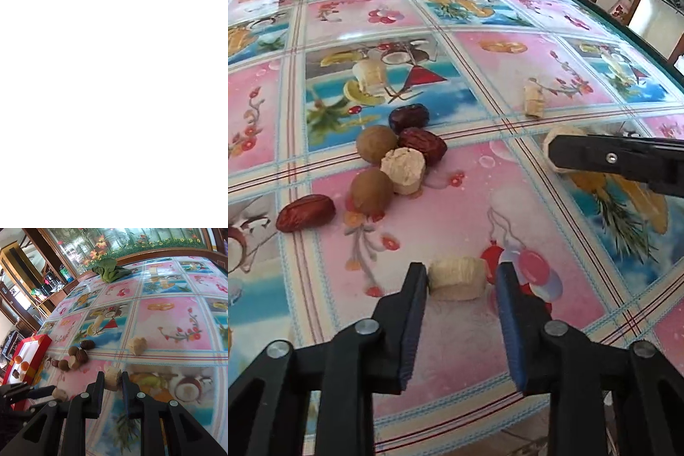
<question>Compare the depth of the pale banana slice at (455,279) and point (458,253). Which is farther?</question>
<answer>Point (458,253)</answer>
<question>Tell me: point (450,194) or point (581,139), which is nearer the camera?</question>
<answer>Point (581,139)</answer>
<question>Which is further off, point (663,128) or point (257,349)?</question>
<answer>Point (663,128)</answer>
